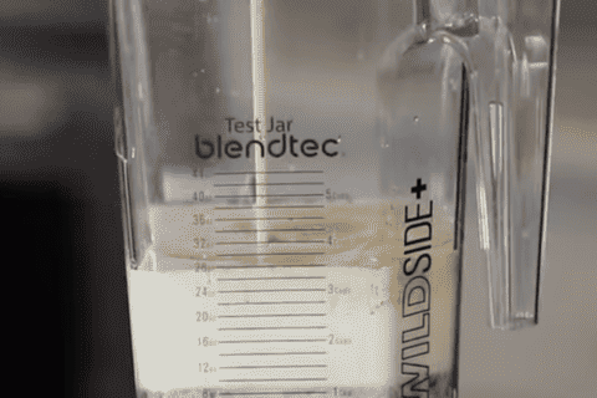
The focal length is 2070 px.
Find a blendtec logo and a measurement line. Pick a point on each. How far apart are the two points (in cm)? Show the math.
Blendtec logo: at (263, 146), depth ~ 72.1 cm
Measurement line: at (276, 184), depth ~ 72.4 cm
Offset across the image ~ 1.4 cm
Depth offset = 72.4 - 72.1 = 0.3 cm
Distance = sqrt(offset across the image**2 + depth offset**2) = sqrt(1.4**2 + 0.3**2) = 1.4 cm
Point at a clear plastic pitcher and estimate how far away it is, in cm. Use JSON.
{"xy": [317, 169], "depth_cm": 72.5}
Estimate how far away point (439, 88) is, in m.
0.73
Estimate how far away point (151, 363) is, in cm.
74.1
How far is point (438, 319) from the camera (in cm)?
75.4
